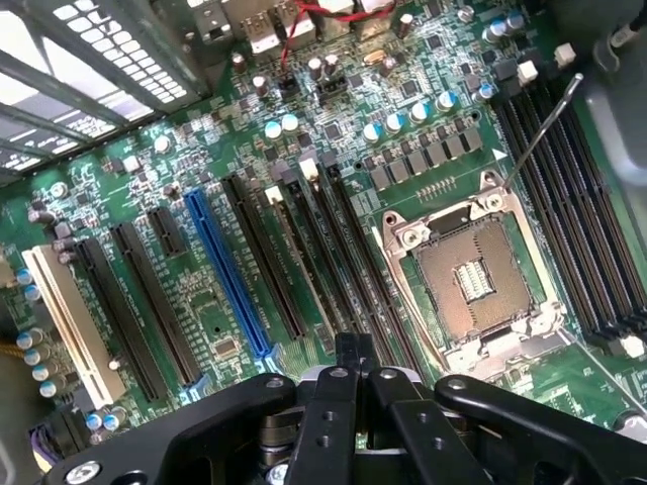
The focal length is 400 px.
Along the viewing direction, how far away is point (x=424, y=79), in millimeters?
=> 205 mm
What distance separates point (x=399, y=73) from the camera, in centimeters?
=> 20.4 cm
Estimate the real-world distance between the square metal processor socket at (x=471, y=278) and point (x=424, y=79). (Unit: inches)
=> 4.2 in
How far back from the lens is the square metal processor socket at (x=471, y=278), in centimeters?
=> 21.0 cm
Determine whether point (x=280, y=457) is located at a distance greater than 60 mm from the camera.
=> Yes
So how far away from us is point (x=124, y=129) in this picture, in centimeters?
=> 20.0 cm
